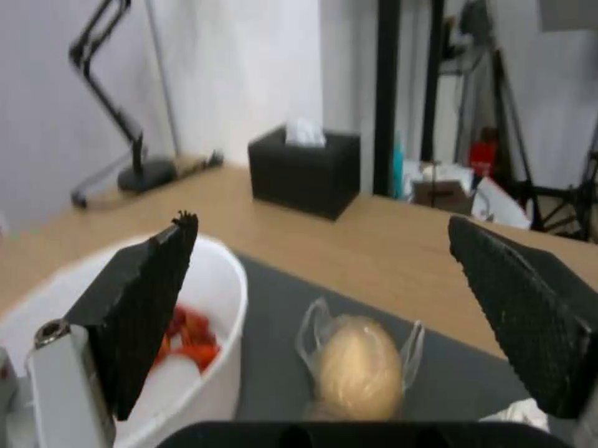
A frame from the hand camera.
Question: The spot at <242, 90> — depth? Reply in plain English.
Answer: Looks like 760 mm.

Question: Next, the distance between the spot at <329, 217> and the bun near <358, 366>. Reply in plain English.
Answer: It comes to 326 mm.

Question: What distance separates the bun near <358, 366> from the camera? Reply in plain English.
Answer: 254 mm.

Question: Depth to the spot at <141, 338>, please. Reply in plain English.
Answer: Depth: 88 mm.

